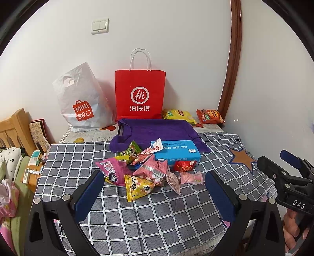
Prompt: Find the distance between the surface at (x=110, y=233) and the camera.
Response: Approximately 19.5 centimetres.

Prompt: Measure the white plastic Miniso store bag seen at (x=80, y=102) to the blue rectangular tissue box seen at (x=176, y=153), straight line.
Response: Approximately 45.0 centimetres.

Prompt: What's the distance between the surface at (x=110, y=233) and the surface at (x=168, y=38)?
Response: Approximately 79.6 centimetres.

